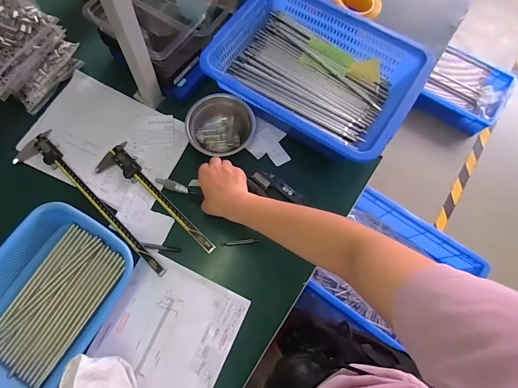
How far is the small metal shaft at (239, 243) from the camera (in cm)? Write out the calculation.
Endpoints: (220, 244), (259, 240)
True span ~ 7.0 cm
Span in the image = sqrt((259 - 220)**2 + (244 - 240)**2) = 39 px
Focal length ~ 320 px
Distance = focal length * true span / span in the image = 320 * 7.0 / 39 = 57.4 cm
